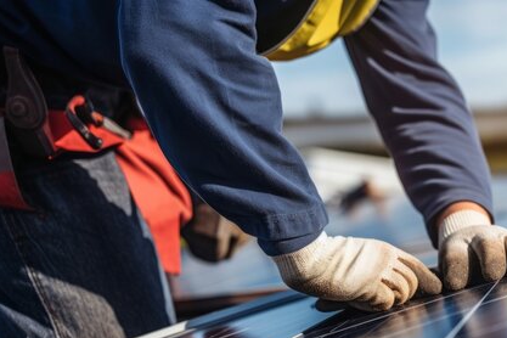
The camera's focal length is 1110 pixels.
To grasp the jacket cuff at (x=448, y=202), the gripper must open about 9.1 centimetres.
Of the white glove cuff at (x=299, y=259) and the jacket cuff at (x=448, y=202), the more distant from the viewpoint is the jacket cuff.
